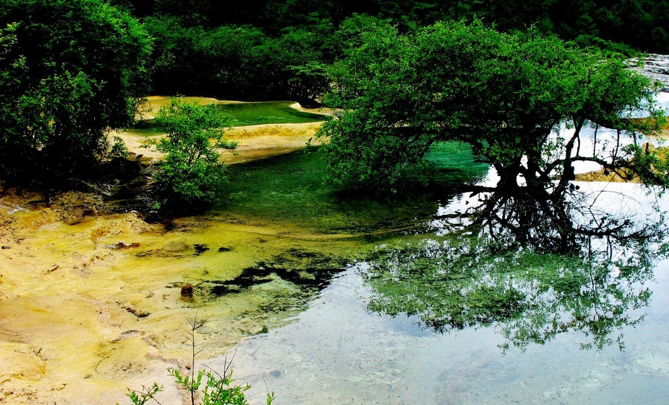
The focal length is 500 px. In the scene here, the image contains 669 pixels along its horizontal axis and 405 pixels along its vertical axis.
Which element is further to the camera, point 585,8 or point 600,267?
point 585,8

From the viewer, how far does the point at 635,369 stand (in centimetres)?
497

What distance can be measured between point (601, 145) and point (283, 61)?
14228 mm

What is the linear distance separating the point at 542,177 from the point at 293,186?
5.49 meters

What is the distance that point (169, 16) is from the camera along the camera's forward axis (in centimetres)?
3133

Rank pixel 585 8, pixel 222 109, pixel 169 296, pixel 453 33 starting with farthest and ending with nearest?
pixel 585 8, pixel 222 109, pixel 453 33, pixel 169 296

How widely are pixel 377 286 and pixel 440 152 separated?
1044 cm

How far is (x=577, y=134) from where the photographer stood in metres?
9.33

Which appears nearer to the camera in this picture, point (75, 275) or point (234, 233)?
point (75, 275)

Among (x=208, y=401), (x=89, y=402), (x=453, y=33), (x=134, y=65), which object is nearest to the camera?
(x=208, y=401)

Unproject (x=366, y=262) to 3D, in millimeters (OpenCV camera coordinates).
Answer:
(490, 901, 7566)

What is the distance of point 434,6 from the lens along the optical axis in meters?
34.9

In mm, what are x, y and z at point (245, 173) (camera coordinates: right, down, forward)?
(-2315, -746, 12953)

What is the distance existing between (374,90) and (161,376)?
7.10m

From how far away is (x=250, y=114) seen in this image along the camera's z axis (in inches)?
779

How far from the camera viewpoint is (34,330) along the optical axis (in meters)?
5.10

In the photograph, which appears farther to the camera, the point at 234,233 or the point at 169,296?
the point at 234,233

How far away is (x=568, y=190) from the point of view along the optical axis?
1075 centimetres

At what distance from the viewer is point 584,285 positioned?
22.3 ft

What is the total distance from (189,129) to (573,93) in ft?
23.8

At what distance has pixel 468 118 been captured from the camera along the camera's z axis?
9.61 m

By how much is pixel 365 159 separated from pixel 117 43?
583cm

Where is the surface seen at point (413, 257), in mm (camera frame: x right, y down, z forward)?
(1220, 850, 7734)
